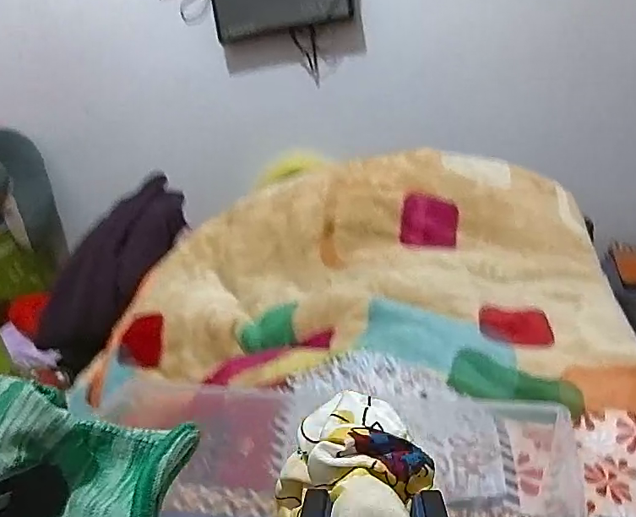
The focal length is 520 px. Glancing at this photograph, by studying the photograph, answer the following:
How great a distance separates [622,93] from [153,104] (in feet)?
4.71

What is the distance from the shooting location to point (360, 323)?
0.55 meters

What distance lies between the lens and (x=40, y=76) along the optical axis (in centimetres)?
158.8

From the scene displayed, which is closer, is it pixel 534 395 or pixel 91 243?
pixel 534 395

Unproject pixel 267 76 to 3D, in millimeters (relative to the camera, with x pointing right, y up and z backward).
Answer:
(-158, 557, -1519)

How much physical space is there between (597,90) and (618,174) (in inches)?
10.90

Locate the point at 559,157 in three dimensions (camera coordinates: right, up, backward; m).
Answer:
(0.717, 0.340, -1.466)

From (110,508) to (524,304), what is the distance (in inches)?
22.34

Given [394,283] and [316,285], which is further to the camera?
[316,285]

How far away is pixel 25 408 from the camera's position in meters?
0.15

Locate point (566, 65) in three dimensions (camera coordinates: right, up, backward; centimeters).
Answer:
(69.9, 61.1, -135.7)

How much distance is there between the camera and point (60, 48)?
1548 millimetres

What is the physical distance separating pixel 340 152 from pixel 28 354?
40.61 inches

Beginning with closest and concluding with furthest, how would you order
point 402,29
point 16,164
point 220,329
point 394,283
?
point 394,283
point 220,329
point 402,29
point 16,164

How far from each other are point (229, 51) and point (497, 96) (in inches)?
31.37

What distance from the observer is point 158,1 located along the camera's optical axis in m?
1.46

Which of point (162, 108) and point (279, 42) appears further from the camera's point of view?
point (162, 108)

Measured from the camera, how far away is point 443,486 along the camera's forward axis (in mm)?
288

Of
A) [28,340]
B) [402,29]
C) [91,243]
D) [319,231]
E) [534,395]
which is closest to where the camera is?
[534,395]

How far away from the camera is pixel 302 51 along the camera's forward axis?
1475mm

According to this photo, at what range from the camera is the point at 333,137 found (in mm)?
1563

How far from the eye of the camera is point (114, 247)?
0.92 m

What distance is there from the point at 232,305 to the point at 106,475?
23.63 inches
